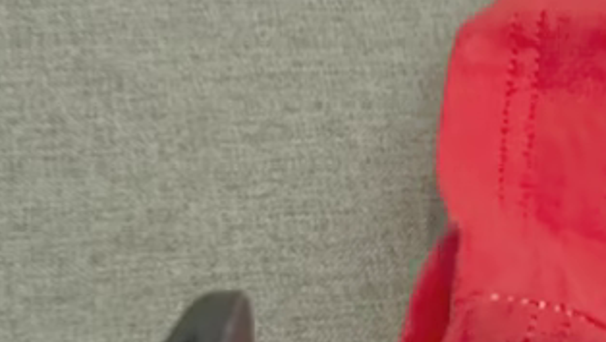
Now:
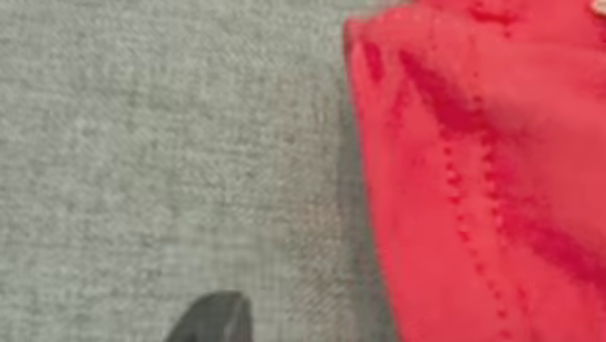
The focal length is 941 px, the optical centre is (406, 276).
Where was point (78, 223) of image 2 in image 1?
out of view
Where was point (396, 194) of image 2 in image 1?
out of view
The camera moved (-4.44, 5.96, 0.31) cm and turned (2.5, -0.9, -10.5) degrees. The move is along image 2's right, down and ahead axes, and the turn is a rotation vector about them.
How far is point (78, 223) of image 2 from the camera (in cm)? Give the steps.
Match in image 1: out of view, so can't triangulate
Depth by eye ≈ 12.4 cm
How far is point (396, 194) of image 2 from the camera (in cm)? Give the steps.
Match in image 1: out of view, so can't triangulate
Depth by eye ≈ 12.4 cm
